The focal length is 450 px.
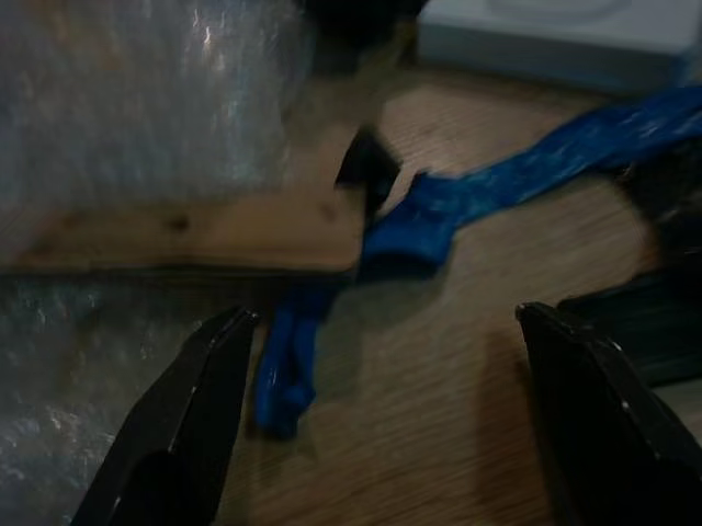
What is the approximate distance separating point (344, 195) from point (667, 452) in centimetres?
9.8

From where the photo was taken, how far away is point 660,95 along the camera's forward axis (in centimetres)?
15.8

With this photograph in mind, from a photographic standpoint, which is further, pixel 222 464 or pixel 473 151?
pixel 473 151

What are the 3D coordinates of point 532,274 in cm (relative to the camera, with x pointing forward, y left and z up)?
(12.8, -5.2, -0.3)

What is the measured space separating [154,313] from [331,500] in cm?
6.6

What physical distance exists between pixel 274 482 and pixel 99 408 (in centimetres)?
4.4

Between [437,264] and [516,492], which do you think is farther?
[437,264]

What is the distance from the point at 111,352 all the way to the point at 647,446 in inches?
4.44

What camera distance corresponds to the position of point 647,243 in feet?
0.421

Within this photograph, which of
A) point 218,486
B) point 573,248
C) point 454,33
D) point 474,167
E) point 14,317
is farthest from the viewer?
point 454,33

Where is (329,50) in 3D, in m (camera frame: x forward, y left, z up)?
(0.218, 0.012, 0.105)

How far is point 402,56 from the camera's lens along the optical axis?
0.207 metres

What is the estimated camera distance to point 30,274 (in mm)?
112

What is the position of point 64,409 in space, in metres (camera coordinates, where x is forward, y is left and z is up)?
(0.099, 0.065, -0.033)

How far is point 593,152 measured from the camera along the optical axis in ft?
0.481

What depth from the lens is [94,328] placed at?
0.368 ft

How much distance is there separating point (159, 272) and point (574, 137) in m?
0.140

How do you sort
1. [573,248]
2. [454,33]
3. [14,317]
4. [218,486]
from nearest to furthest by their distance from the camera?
[218,486] → [14,317] → [573,248] → [454,33]

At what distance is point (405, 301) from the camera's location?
0.129 metres

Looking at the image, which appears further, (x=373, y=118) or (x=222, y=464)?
(x=373, y=118)

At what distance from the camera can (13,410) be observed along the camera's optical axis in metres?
0.097

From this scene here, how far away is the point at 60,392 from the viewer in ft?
0.332

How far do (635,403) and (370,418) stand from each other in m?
0.060
